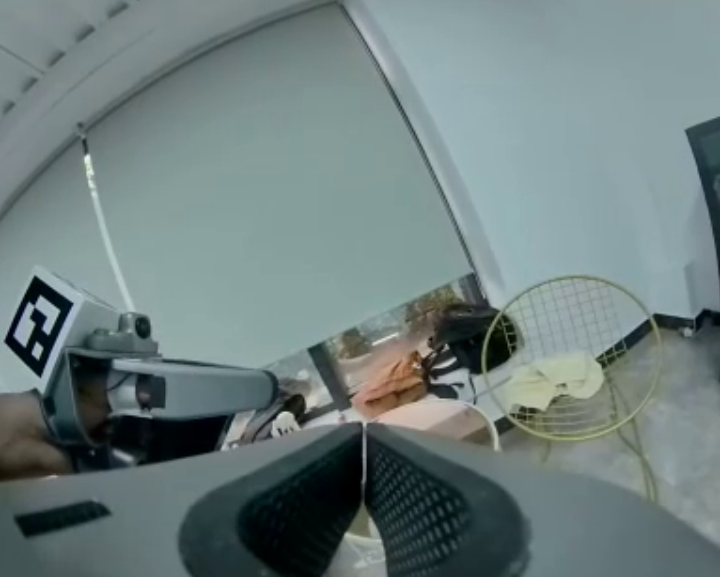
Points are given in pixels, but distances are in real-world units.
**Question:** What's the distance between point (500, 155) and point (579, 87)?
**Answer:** Around 0.77 m.

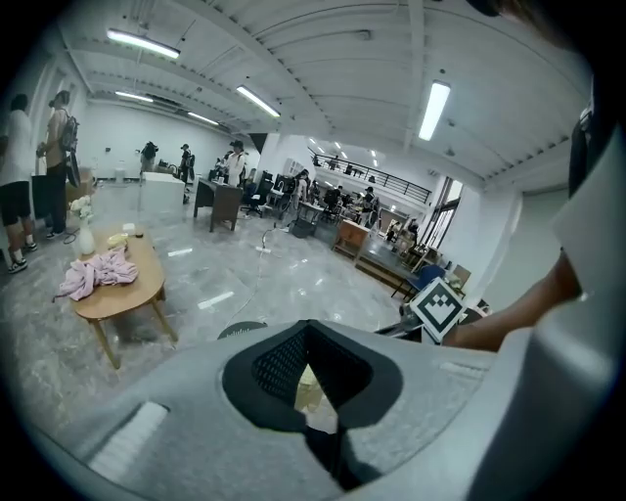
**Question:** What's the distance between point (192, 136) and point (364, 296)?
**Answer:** Around 6.59 m.

